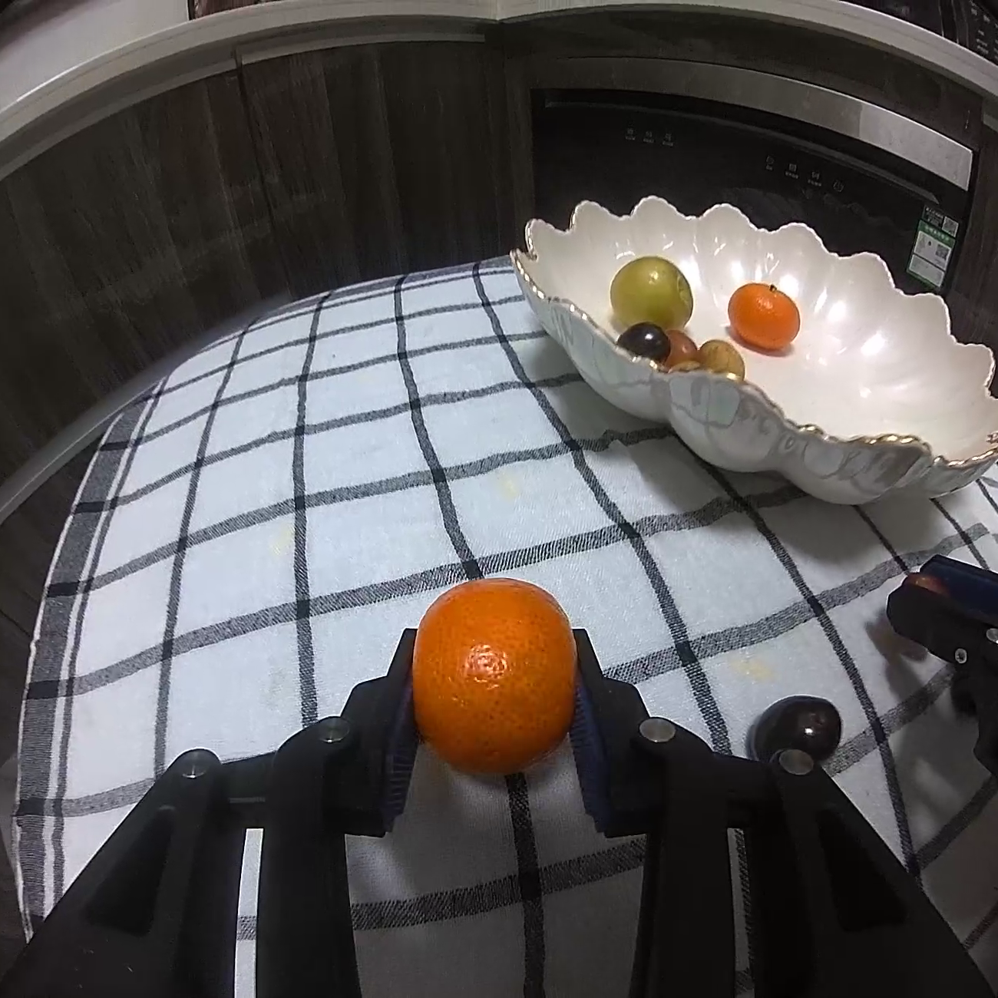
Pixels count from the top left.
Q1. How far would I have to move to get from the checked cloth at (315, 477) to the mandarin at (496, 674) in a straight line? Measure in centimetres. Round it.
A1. 15 centimeters

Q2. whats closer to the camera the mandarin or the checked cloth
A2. the mandarin

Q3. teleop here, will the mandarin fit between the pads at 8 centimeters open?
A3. yes

